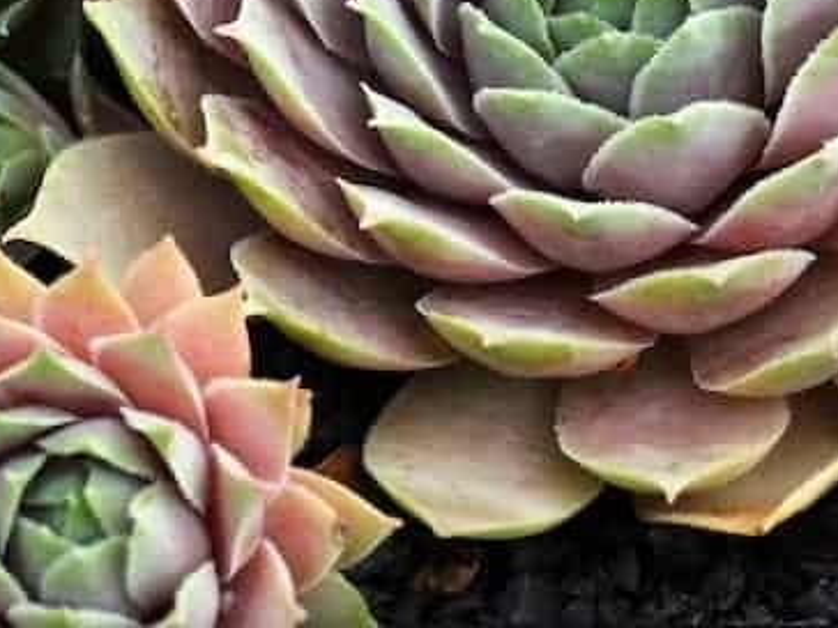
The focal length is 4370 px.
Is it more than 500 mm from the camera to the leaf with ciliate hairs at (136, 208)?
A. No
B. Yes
A. No
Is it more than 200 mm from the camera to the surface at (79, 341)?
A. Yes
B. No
A. Yes
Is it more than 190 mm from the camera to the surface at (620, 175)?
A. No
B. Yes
B. Yes
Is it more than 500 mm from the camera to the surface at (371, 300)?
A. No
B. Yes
A. No
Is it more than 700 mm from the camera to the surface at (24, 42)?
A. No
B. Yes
A. No
